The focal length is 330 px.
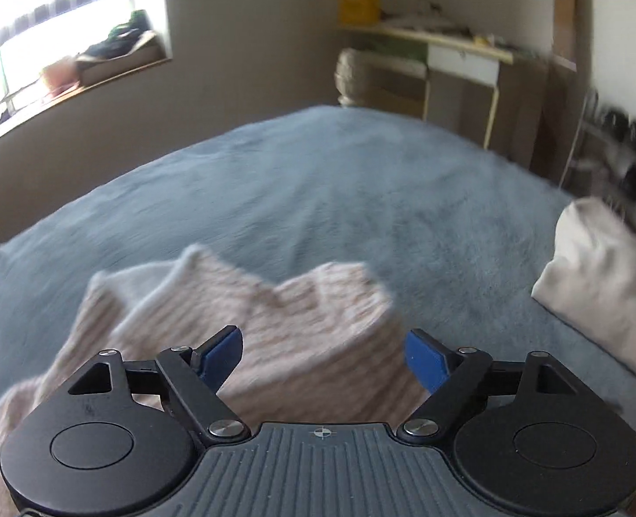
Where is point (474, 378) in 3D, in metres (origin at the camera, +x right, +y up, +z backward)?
(0.043, -0.033, -0.079)

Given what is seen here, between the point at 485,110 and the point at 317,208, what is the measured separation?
40.43 inches

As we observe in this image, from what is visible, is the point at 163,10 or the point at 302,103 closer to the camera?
the point at 163,10

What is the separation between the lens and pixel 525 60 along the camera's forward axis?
830 mm

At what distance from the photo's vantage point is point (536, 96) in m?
0.974

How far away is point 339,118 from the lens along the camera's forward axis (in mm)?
676

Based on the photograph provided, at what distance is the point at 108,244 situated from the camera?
1.342 ft

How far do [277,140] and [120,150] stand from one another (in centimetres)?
82.3

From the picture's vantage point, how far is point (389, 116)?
2.277ft

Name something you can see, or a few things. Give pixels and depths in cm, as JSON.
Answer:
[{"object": "bed", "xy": [322, 195], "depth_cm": 45.4}, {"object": "checked pink garment", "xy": [278, 318], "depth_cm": 28.9}, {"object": "shelf", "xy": [433, 40], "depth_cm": 88.1}]

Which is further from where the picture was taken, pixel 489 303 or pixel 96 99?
pixel 96 99

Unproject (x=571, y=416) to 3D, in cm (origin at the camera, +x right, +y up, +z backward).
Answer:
(5.8, -3.7, -5.2)

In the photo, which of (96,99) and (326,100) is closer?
(96,99)

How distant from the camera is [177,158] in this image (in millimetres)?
585

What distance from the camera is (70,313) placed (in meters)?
0.320

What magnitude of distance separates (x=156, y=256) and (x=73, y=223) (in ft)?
0.799

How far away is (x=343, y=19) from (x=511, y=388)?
4.779 feet

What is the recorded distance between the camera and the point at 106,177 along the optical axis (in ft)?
3.451
